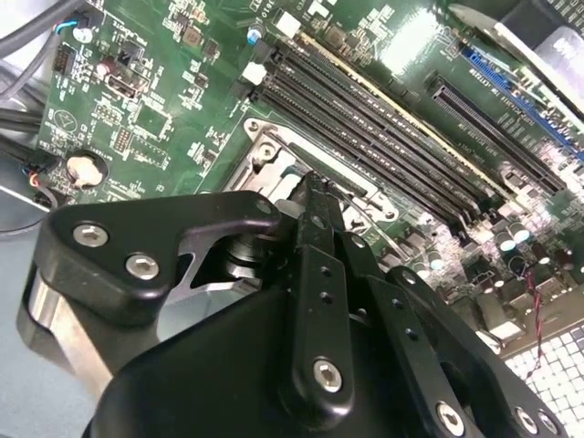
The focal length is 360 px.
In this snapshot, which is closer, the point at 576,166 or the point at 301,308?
the point at 301,308

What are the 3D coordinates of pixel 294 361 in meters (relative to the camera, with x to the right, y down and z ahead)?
(0.001, 0.025, 0.063)

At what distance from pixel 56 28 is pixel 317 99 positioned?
11.1 centimetres

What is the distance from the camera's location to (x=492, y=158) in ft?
0.612

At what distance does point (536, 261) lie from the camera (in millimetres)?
223

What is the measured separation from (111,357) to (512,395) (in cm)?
8.5

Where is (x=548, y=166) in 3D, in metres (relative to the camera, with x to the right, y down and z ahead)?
(0.134, -0.026, 0.186)

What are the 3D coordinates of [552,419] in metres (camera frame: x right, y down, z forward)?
(0.059, 0.045, 0.081)

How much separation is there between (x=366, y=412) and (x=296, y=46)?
14.3 cm

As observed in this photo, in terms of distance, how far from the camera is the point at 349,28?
156 mm

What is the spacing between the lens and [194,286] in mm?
99

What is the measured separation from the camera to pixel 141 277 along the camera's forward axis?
6.8 cm

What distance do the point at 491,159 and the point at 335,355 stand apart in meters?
0.163

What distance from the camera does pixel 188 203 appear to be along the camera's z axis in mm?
94

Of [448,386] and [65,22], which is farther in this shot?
[65,22]

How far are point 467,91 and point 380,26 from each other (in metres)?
0.052

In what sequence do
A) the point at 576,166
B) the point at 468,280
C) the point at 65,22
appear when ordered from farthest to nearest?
the point at 468,280
the point at 576,166
the point at 65,22

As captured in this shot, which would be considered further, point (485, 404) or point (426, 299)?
point (426, 299)

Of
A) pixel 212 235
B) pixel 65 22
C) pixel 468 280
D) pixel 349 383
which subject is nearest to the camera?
pixel 349 383

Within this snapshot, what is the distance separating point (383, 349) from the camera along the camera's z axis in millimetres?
80

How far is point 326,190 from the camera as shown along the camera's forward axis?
0.151 metres

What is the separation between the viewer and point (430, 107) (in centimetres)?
17.3
